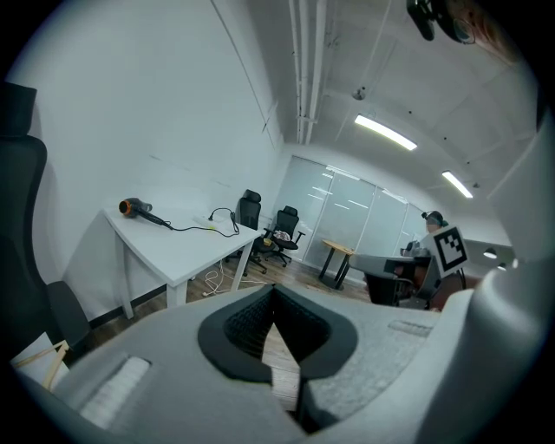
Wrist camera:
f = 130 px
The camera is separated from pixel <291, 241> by 9.0 feet.
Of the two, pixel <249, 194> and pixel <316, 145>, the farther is pixel <316, 145>.
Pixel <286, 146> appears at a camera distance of 9.7 feet.
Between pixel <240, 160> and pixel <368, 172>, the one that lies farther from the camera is pixel <368, 172>.
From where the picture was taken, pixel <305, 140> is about 9.1 feet away.
